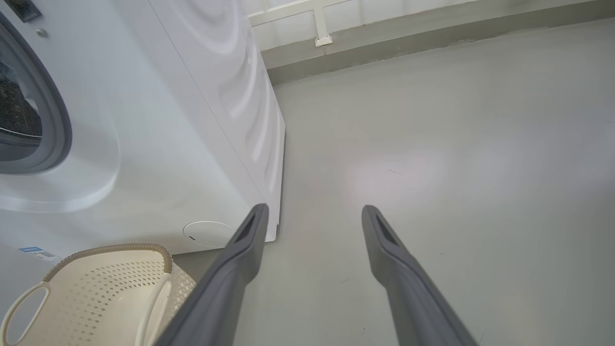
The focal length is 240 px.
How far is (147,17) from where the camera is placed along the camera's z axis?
213 mm

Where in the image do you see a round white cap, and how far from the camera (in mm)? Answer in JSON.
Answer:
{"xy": [209, 234], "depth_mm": 431}

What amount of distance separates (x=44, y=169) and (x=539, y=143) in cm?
89.5

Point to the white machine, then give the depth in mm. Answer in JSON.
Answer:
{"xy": [168, 120], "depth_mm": 255}

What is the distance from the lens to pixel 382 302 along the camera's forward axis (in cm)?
35.4

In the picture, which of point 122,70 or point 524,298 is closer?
point 122,70

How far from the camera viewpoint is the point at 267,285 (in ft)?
1.379

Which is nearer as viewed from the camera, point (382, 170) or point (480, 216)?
point (480, 216)

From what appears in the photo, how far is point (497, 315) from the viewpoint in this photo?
0.307 m

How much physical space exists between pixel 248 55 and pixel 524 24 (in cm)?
101.2

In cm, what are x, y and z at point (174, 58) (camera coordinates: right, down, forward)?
(-14.1, -11.9, 24.4)

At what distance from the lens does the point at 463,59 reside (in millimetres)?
776

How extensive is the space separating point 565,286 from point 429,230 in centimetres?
18.7

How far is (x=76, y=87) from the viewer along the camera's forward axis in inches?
9.54

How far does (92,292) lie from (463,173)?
2.592 ft

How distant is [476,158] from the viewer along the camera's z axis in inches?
19.40

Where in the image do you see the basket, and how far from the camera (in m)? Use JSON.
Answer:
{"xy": [96, 288], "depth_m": 0.451}

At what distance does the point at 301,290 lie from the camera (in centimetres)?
39.9

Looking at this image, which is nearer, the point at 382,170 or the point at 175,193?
the point at 175,193

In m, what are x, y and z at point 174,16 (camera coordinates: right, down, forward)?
(-0.147, -0.172, 0.253)
